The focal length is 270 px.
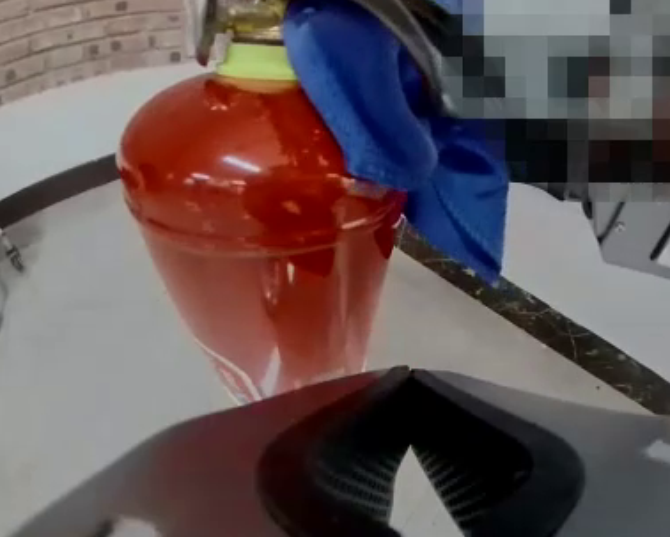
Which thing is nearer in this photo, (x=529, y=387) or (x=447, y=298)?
(x=529, y=387)

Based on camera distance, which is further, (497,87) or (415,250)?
(415,250)

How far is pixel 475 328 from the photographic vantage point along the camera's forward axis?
19.76 inches

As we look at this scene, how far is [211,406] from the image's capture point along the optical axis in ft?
1.293

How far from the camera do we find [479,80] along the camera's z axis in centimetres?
6.7

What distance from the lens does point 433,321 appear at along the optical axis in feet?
1.700

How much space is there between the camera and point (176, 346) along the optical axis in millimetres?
461

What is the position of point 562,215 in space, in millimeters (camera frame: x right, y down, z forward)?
(374, -84, 333)

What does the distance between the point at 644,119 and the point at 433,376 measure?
129 millimetres

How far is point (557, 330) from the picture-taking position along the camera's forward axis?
0.426 meters

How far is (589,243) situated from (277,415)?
501 mm

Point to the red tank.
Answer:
[257,215]

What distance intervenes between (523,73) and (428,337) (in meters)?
0.496

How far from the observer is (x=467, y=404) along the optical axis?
72mm

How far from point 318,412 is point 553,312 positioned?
0.555 m

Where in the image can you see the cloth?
(412,137)

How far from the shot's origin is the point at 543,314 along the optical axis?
43.8cm

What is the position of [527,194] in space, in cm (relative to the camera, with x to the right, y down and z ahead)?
(32.5, -12.6, 36.7)
